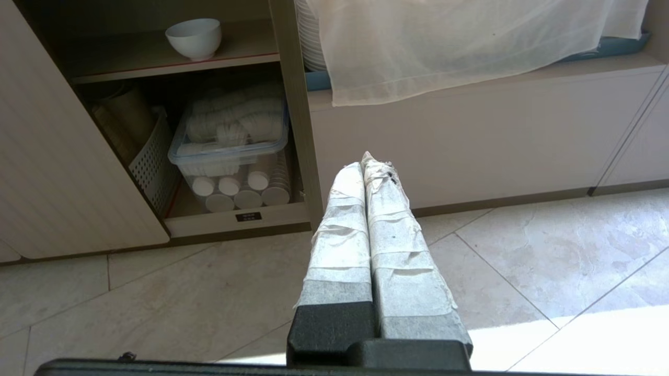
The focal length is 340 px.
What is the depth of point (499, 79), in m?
0.77
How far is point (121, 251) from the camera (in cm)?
100.6
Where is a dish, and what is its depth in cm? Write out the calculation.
Pixel: (194, 38)
Endpoints: (170, 44), (221, 36)
Apparent size = √((221 − 170)² + (44 − 36)²) = 52 px
Physical size ≈ 10.6 cm
Depth = focal length × physical size / apparent size = 340 × 10.6 / 52 = 69.3 cm
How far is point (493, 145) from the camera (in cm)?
88.1
